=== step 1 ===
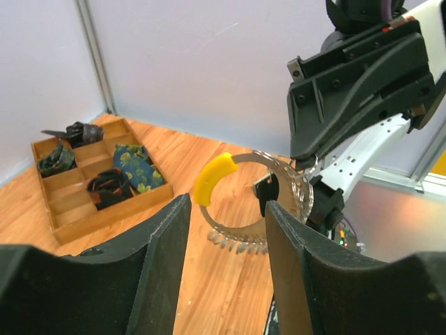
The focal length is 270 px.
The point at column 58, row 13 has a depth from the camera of 73 centimetres.
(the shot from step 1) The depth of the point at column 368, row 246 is 59 centimetres.
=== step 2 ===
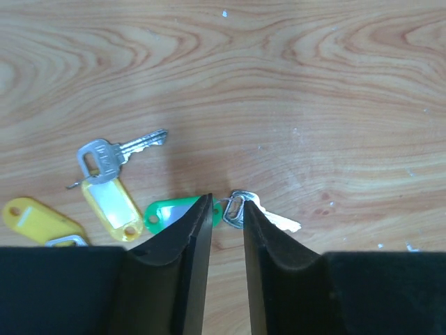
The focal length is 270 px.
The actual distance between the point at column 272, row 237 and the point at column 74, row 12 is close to 15 centimetres.
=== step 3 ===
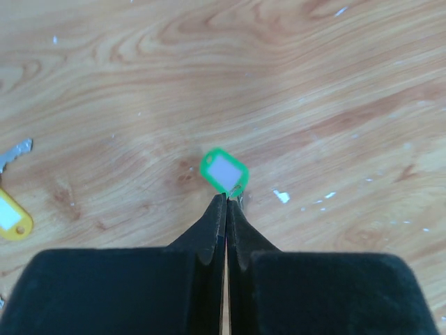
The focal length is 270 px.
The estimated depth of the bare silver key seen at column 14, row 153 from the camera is 19 centimetres.
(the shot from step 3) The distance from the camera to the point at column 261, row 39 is 22 centimetres.
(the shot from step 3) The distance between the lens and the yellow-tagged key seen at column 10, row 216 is 20 centimetres.
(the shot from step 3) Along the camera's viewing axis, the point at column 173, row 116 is 21 centimetres out.
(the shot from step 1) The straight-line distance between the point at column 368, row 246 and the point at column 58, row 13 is 98 centimetres.
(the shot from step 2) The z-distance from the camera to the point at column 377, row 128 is 18 centimetres.
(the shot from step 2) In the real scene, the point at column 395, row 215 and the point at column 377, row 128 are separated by 6 centimetres, point to point.
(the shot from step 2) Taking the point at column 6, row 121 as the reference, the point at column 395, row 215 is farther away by 4 centimetres.
